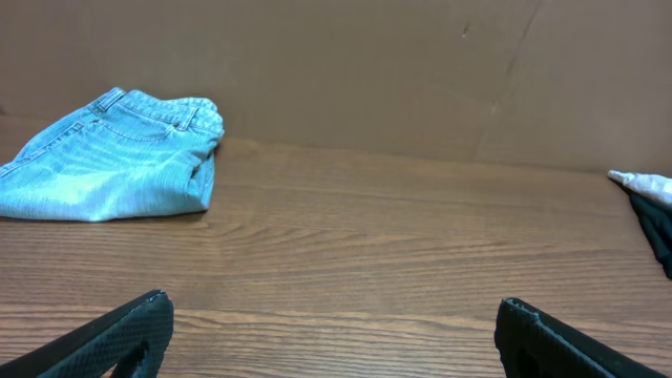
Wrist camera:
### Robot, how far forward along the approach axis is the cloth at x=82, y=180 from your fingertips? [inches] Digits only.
10.4

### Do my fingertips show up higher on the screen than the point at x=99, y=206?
no

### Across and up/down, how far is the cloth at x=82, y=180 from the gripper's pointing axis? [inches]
left 10.9, down 3.2

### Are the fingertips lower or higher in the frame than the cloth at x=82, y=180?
lower

